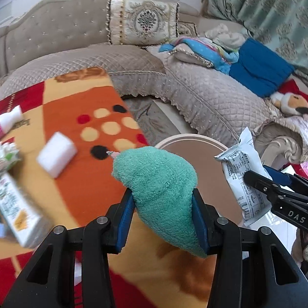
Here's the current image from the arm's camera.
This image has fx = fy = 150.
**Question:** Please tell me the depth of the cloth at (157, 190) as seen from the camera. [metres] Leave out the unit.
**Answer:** 0.10

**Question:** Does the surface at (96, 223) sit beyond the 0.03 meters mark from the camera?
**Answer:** Yes.

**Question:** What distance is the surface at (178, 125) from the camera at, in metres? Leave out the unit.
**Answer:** 1.04

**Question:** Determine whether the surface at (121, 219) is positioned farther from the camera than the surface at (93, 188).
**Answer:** No.

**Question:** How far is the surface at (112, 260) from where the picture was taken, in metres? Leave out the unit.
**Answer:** 0.14

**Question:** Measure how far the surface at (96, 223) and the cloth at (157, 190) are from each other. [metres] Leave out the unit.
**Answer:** 0.05

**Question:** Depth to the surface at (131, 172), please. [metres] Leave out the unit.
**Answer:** 0.11

